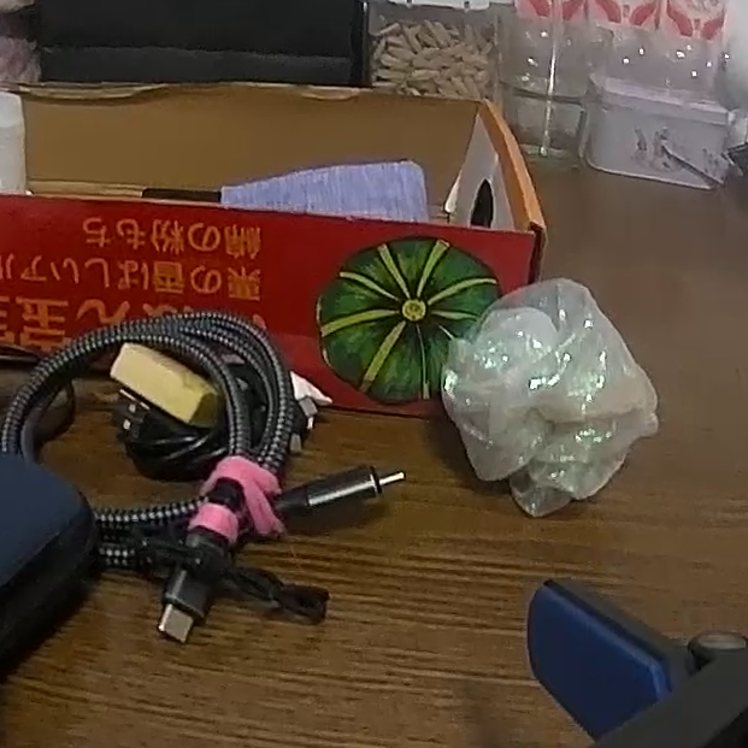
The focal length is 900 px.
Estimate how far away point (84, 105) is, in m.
0.50
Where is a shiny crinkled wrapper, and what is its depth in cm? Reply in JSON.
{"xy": [549, 401], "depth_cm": 23.2}
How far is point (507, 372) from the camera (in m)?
0.24
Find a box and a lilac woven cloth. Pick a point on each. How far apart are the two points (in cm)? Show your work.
Box: at (121, 227), depth ≈ 28.4 cm
Lilac woven cloth: at (369, 189), depth ≈ 40.0 cm
Gap across the image ≈ 10.3 cm
Depth gap = 40.0 - 28.4 = 11.6 cm
Distance = √(gap across the image² + depth gap²) = √(10.3² + 11.6²) = 15.5 cm
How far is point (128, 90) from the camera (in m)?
0.49
